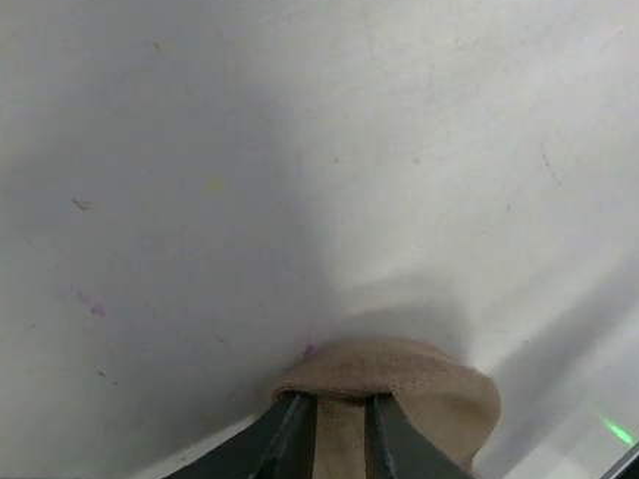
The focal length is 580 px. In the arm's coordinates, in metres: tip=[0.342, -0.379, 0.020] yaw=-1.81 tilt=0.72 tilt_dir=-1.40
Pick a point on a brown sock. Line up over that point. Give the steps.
Brown sock: pixel (447, 398)
Spot straight below the gripper: (339, 390)
Error right in the image ≈ 0.031 m
Error up in the image ≈ -0.014 m
Image right, in the arm's axes = (cos(yaw), sin(yaw)) = (cos(-1.81), sin(-1.81)) = (-0.237, -0.972)
Image up, in the arm's axes = (-sin(yaw), cos(yaw)) = (0.972, -0.237)
Move = error right * image right + error up * image up = 0.031 * (-0.237, -0.972) + (-0.014) * (0.972, -0.237) = (-0.021, -0.027) m
Target = tip + move = (0.342, -0.379) + (-0.021, -0.027) = (0.321, -0.406) m
Distance to move = sqrt((-0.021)^2 + (-0.027)^2) = 0.034 m
Lined up before moving (within 0.02 m)? 0.034 >= 0.02, so no
